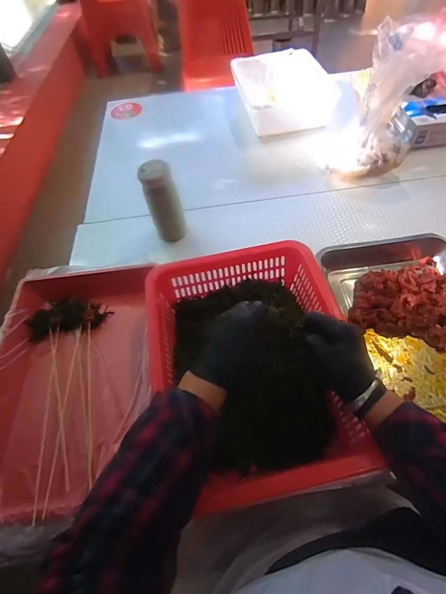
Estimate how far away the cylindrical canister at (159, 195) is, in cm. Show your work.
Edges: (149, 160), (176, 241)
Physical size ≈ 17.0 cm
Size in pixels = √((176 - 149)² + (241 - 160)²) = 85 px
Focal length ≈ 330 px
Depth = focal length · physical size / size in pixels = 330 · 17.0 / 85 = 66.0 cm
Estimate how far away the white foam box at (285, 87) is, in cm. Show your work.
Edges: (242, 102), (337, 85)
Physical size ≈ 28.3 cm
Size in pixels = √((337 - 242)² + (102 - 85)²) = 97 px
Depth = focal length · physical size / size in pixels = 330 · 28.3 / 97 = 96.3 cm
